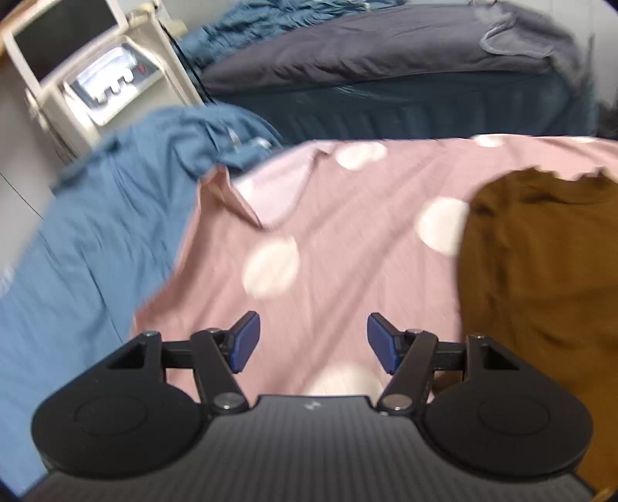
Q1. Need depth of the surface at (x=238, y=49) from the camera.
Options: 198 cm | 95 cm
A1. 95 cm

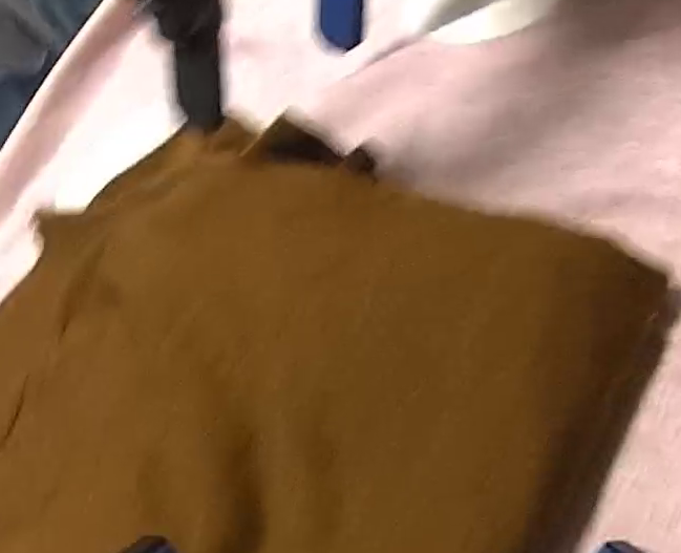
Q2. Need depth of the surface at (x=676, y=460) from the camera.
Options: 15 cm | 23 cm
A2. 15 cm

